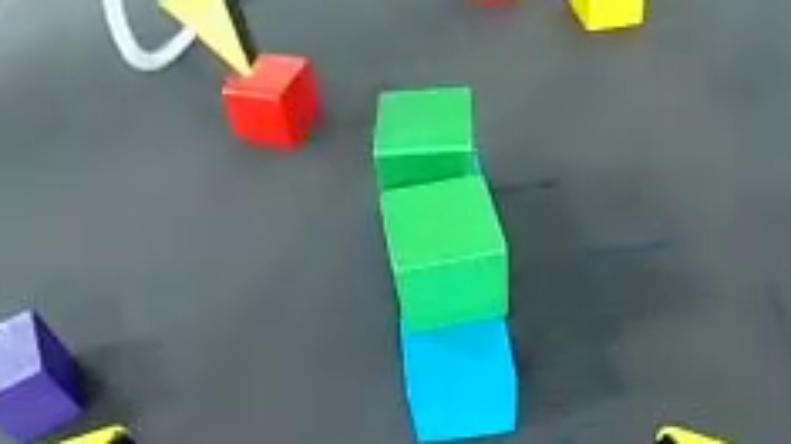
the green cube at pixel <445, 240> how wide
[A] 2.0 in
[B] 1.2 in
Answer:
[B]
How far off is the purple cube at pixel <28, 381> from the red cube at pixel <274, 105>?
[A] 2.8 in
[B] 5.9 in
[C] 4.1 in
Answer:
[B]
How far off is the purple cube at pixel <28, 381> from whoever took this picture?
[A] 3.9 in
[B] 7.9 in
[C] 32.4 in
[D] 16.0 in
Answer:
[B]
